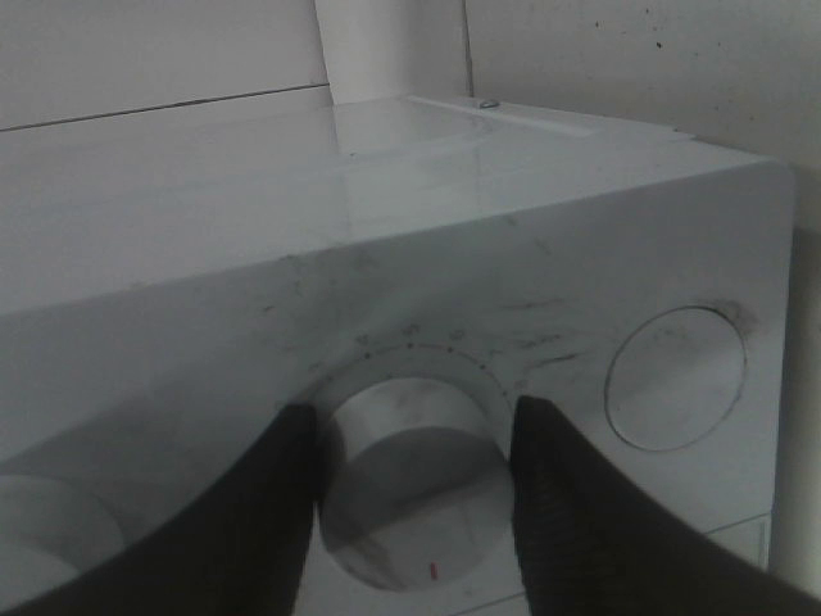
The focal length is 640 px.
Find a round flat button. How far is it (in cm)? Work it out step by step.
Position in the image: (674, 377)
Edge pixels: (618, 436), (732, 323)
Span in pixels = √((732 - 618)² + (436 - 323)²) = 161 px
Real span ≈ 3.5 cm
Depth = focal length · real span / span in pixels = 640 · 3.5 / 161 = 13.9 cm
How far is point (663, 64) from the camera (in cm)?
20.1
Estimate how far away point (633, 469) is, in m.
0.15
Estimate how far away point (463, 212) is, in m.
0.13
